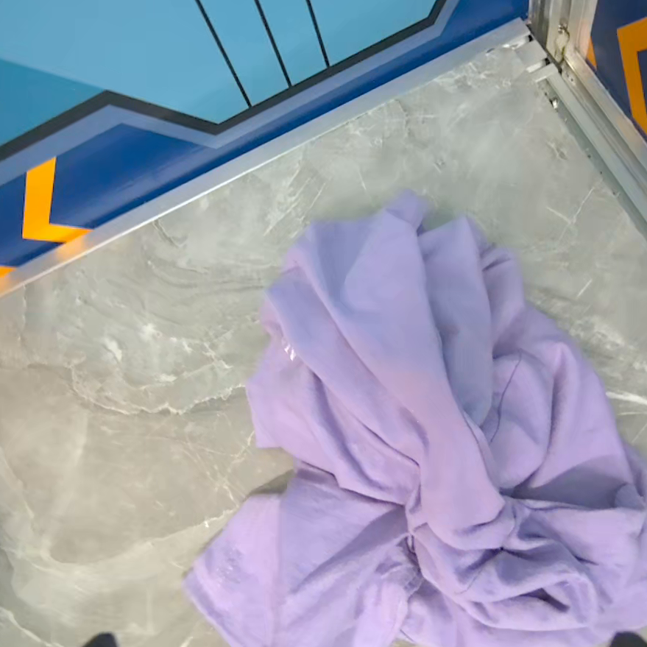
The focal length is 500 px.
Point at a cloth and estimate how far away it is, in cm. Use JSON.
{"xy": [472, 525], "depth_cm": 23.0}
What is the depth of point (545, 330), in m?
0.30
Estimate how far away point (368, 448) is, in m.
0.27
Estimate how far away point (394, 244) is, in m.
0.28
